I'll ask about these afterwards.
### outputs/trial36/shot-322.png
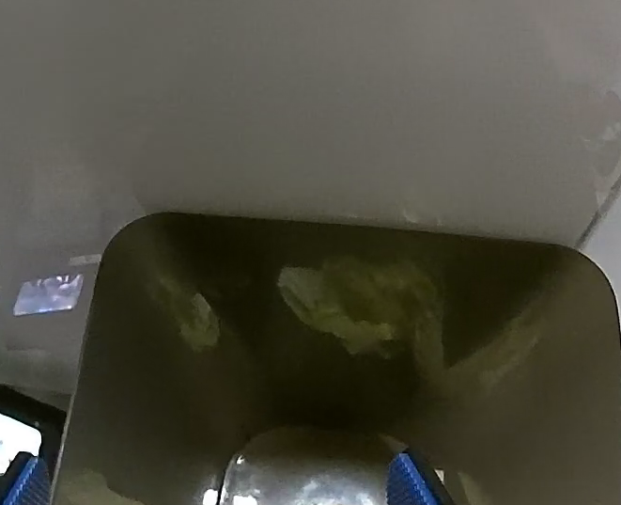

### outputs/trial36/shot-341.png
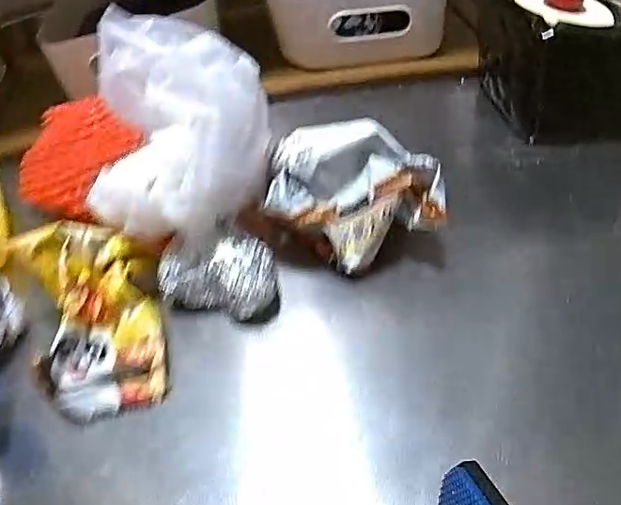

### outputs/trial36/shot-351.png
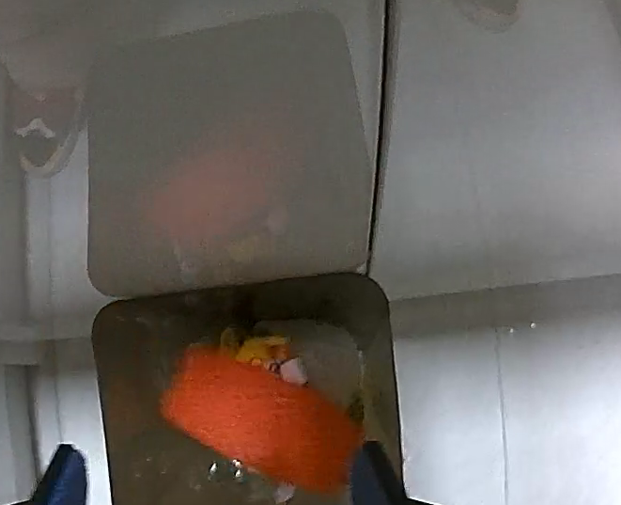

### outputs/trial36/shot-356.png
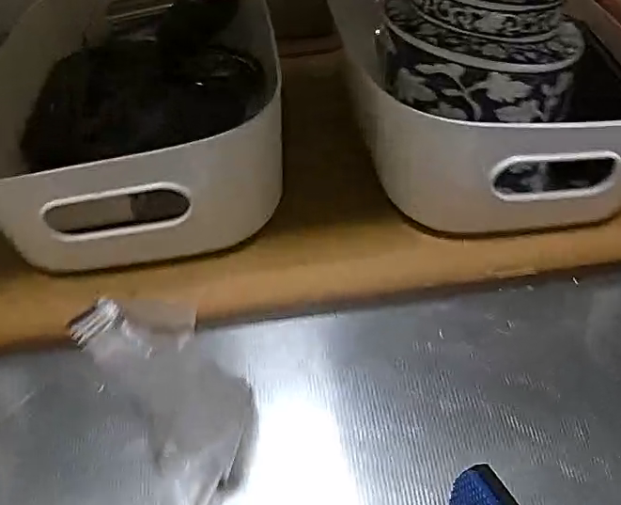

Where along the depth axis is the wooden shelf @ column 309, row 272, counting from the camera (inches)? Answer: 9.4 inches.
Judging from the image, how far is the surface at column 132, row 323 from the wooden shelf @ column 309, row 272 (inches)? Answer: 3.7 inches.
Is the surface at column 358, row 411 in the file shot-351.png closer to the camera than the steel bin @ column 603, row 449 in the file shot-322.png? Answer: No.
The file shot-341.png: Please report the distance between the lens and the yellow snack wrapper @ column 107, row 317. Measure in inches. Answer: 9.8 inches.
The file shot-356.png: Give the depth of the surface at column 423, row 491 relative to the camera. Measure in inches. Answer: 7.1 inches.
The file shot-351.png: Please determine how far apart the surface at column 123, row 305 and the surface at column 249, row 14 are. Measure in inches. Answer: 12.0 inches.
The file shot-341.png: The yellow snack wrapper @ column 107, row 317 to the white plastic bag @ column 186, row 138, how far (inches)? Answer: 3.5 inches.
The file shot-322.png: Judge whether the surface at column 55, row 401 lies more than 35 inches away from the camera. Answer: No.
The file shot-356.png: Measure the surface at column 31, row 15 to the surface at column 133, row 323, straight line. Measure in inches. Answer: 9.7 inches.
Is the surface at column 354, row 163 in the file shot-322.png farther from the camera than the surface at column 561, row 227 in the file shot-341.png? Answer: No.
